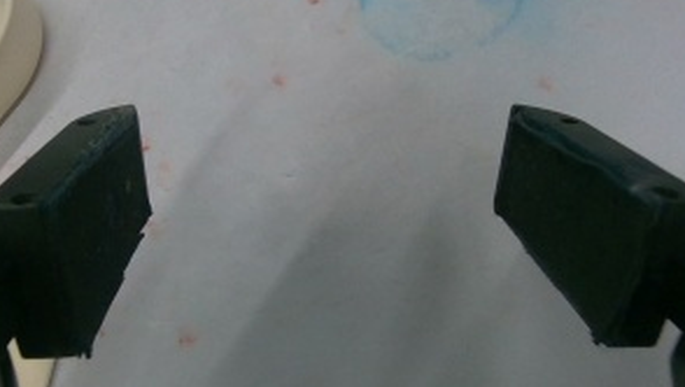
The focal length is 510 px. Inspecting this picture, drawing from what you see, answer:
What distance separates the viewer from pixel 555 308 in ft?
0.37

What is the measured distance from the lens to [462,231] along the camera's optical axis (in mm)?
123

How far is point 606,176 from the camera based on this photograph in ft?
0.25

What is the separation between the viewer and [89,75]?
6.37 inches

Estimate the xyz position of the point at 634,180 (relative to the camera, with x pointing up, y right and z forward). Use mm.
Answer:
(2, 40, 73)

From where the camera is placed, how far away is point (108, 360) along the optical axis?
0.13m

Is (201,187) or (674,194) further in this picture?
(201,187)

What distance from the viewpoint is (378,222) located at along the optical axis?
0.13 meters

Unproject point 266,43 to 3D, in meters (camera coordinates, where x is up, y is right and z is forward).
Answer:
(0.046, -0.023, 0.152)

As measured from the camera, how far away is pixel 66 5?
17.6cm

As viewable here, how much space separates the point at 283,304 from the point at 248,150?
44mm

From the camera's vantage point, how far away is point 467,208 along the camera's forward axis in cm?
12.4

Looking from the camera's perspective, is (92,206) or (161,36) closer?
(92,206)

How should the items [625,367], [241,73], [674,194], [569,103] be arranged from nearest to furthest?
[674,194] < [625,367] < [569,103] < [241,73]

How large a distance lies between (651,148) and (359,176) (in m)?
0.07

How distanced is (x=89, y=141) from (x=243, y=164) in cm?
5.6

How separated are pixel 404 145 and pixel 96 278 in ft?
0.26

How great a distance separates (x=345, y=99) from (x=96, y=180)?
0.247 feet

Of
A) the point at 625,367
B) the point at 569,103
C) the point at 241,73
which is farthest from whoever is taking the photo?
the point at 241,73

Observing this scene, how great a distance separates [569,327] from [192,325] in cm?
8.7

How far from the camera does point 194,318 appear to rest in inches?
5.01

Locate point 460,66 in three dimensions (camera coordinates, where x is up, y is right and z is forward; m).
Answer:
(0.034, 0.031, 0.137)

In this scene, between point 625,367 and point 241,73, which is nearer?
point 625,367
